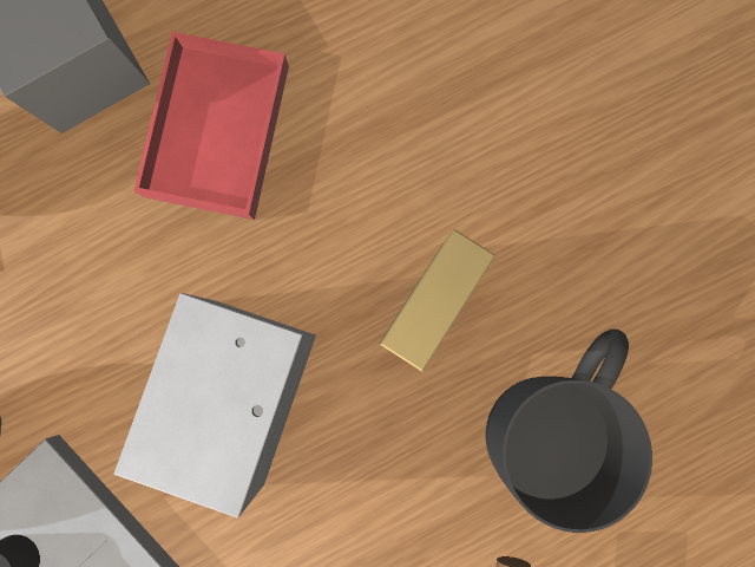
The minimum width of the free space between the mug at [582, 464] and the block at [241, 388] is 10.8 centimeters.
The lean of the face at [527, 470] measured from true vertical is 90 degrees.
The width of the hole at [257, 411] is 0.6 centimeters.
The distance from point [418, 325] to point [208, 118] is 19.3 centimeters.
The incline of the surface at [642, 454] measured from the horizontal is 90 degrees.
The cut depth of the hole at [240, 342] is 0.5 centimeters.
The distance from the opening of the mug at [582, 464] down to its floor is 5.4 centimeters.
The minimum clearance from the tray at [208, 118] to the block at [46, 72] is 1.3 centimeters.
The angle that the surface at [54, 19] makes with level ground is 0 degrees.
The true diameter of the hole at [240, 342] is 0.5 centimeters.
